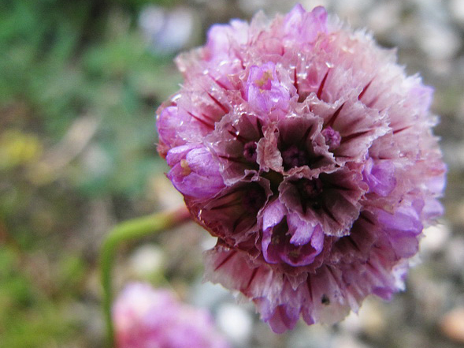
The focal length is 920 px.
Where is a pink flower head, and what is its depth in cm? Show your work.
Position in the image: (304, 162)
Opposite edges: (254, 17), (356, 308)
Size in the image = √((356 - 254)² + (308 - 17)²) = 308 px
True size ≈ 2.1 cm
Distance = focal length · true size / size in the image = 920 · 2.1 / 308 = 6.3 cm
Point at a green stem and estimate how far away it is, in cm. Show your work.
Position in the image: (127, 235)
Opposite edges: (106, 330), (183, 207)
Size in the image = √((183 - 106)² + (330 - 207)²) = 145 px
True size ≈ 1.1 cm
Distance = focal length · true size / size in the image = 920 · 1.1 / 145 = 7.0 cm
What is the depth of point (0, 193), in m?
0.13
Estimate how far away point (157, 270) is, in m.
0.13
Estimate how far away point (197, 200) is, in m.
0.06
